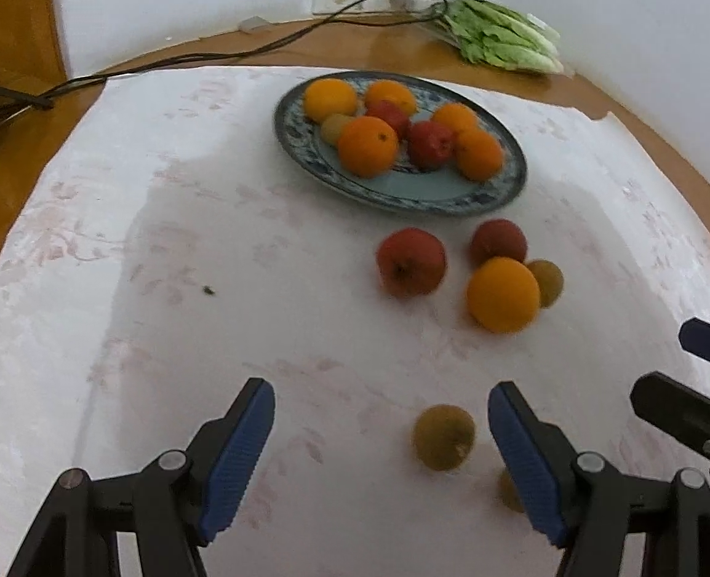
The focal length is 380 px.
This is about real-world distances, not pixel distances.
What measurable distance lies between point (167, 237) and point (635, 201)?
0.373 meters

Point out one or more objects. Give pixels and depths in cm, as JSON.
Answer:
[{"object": "blue-patterned plate", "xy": [503, 190], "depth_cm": 22.0}, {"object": "brownish-green fruit", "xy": [546, 282], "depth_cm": 17.0}]

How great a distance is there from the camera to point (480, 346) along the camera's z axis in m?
0.169

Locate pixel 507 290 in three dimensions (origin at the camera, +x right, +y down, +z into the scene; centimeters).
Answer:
(6.6, 0.1, 15.5)

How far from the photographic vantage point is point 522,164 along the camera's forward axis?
0.768 ft

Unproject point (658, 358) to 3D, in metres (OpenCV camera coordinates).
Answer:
(0.192, 0.046, 0.180)

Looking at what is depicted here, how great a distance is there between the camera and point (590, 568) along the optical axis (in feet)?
0.130

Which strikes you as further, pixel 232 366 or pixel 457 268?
pixel 457 268

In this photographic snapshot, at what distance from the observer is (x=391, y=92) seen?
0.238m

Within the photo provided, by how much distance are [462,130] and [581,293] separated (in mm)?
130

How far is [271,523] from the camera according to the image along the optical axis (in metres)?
0.114

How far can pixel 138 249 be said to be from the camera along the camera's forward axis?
0.557 ft

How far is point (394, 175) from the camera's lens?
223 millimetres

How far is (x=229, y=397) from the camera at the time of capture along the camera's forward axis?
0.455ft

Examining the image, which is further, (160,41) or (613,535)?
(160,41)

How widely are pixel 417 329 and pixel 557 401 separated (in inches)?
3.10

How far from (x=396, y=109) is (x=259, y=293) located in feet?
0.480

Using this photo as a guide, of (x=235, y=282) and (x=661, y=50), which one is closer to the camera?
(x=235, y=282)
